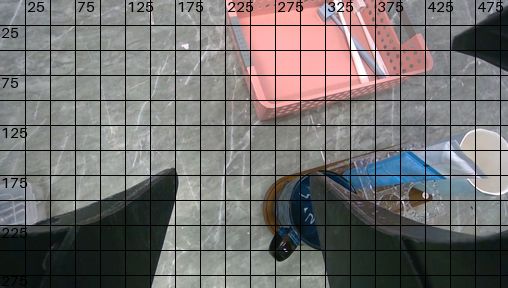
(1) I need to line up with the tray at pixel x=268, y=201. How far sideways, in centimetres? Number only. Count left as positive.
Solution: -2.6
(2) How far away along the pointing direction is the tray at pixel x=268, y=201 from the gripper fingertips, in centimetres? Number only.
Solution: 9.0
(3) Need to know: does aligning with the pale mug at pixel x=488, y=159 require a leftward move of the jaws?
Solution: No
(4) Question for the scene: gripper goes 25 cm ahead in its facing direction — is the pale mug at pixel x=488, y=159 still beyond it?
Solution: No
